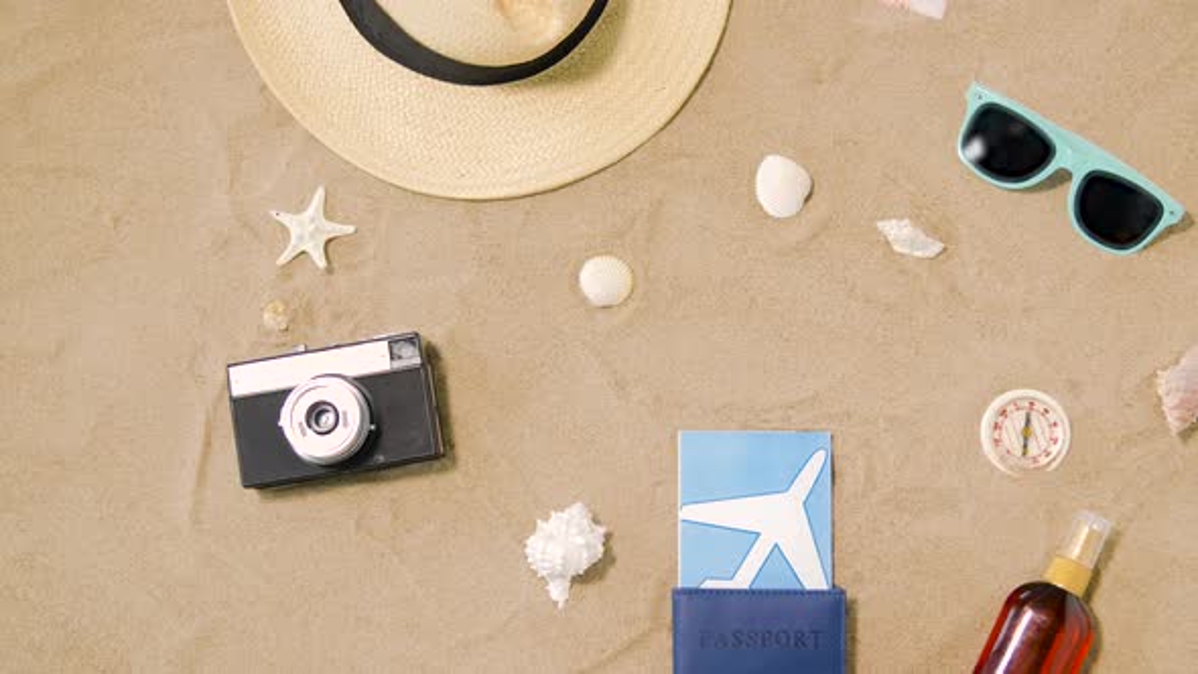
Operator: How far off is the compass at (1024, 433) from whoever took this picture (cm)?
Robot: Roughly 100.4 cm from the viewpoint.
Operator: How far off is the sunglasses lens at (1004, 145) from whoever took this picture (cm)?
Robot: Roughly 99.6 cm from the viewpoint.
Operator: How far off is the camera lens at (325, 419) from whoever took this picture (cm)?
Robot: Roughly 96.1 cm from the viewpoint.
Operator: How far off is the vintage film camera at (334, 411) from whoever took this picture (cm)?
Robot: Roughly 96.1 cm from the viewpoint.
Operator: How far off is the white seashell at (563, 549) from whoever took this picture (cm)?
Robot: Roughly 97.7 cm from the viewpoint.
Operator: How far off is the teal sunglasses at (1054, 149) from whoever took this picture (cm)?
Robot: Roughly 99.2 cm from the viewpoint.
